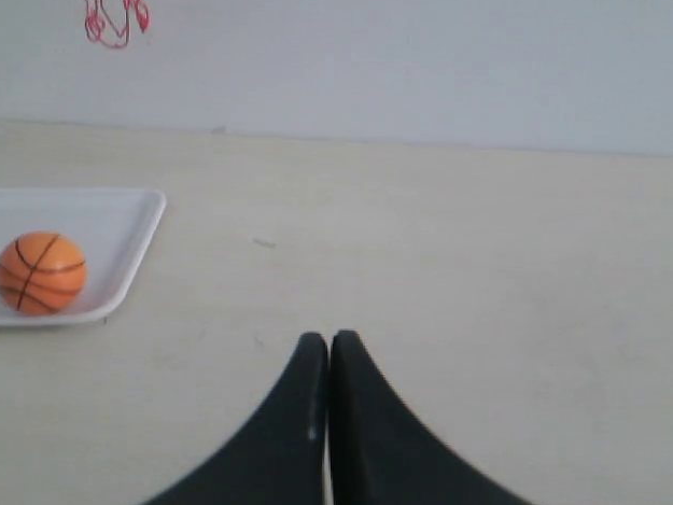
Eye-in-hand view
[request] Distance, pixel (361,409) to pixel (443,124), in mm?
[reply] 596 mm.
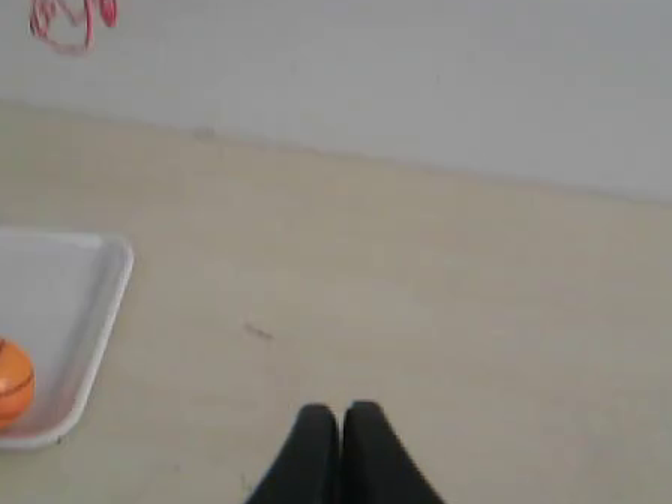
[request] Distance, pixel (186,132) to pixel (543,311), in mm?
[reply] 368 mm.
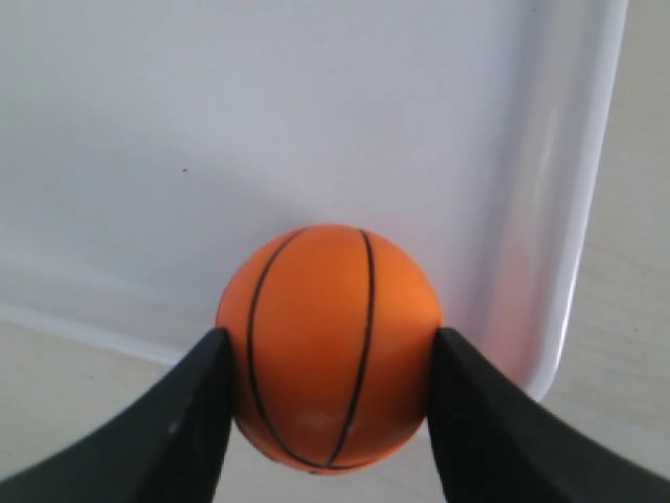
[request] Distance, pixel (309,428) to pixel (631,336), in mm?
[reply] 92 mm.
